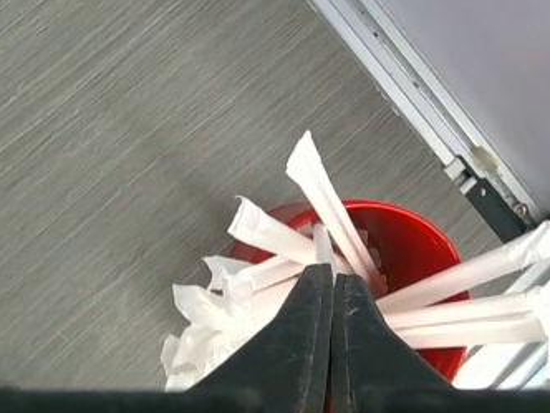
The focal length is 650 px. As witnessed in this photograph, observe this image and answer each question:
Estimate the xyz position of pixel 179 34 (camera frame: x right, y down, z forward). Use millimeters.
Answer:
(-60, -110, 423)

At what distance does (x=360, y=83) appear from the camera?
43.6 centimetres

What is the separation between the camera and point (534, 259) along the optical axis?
0.240 m

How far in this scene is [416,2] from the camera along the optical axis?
17.34 inches

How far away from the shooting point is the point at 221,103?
42.5 centimetres

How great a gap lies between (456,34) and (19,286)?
1.057 feet

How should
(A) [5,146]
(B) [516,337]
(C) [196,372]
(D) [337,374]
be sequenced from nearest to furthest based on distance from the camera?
(D) [337,374] → (C) [196,372] → (B) [516,337] → (A) [5,146]

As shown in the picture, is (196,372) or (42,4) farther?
(42,4)

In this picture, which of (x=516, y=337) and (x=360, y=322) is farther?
(x=516, y=337)

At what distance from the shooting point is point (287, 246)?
0.251 m

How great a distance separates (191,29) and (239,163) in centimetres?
9.1

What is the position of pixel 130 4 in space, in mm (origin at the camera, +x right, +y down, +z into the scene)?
(-90, -127, 419)

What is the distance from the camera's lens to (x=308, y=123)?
43.2cm

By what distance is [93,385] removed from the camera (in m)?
0.415

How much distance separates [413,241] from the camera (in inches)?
11.87

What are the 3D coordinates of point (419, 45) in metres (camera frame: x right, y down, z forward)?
(0.109, -0.121, 0.480)

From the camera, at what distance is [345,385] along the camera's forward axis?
0.265ft

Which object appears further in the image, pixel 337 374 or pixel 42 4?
pixel 42 4

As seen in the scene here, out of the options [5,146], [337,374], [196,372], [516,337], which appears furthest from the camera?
[5,146]

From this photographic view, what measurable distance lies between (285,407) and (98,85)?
374mm

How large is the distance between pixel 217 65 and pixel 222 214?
0.096m

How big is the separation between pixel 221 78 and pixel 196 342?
242 millimetres

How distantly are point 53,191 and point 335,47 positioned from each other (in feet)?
0.663
